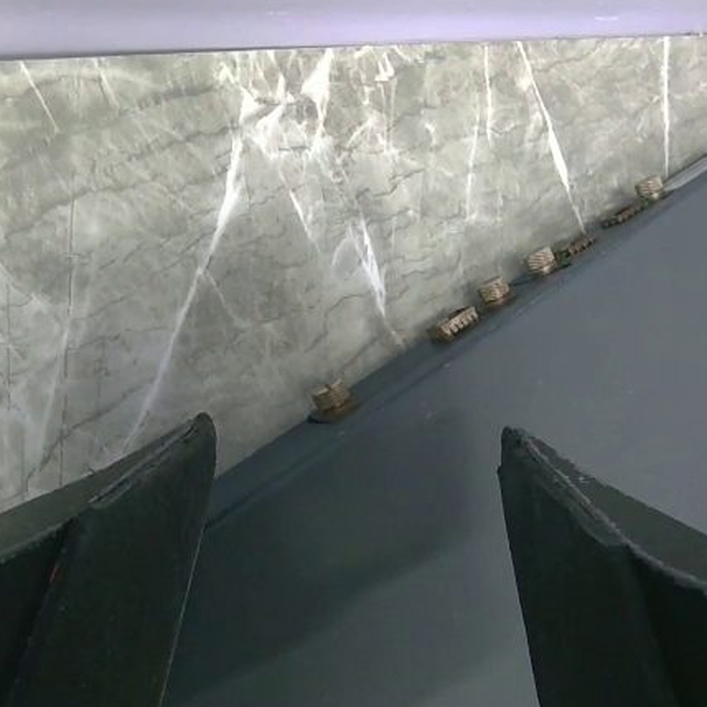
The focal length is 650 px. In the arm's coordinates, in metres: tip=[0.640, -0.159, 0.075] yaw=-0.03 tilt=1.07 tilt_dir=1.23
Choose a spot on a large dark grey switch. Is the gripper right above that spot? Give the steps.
Large dark grey switch: pixel (701, 365)
Going straight down, the gripper lands at: (342, 438)
Offset right in the picture ≈ 0.138 m
Offset up in the picture ≈ 0.026 m
Picture right, in the arm's axes = (cos(yaw), sin(yaw)) = (cos(-0.03), sin(-0.03)) = (1.000, -0.030)
Picture up, in the arm's axes = (-sin(yaw), cos(yaw)) = (0.030, 1.000)
Move = offset right × picture right + offset up × picture up = 0.138 × (1.000, -0.030) + 0.026 × (0.030, 1.000) = (0.139, 0.022) m
Goal = tip + move = (0.640, -0.159) + (0.139, 0.022) = (0.779, -0.137) m
Distance to move = √(0.139² + 0.022²) = 0.141 m
Lined up (within 0.02 m)? 0.141 ≥ 0.02, so no
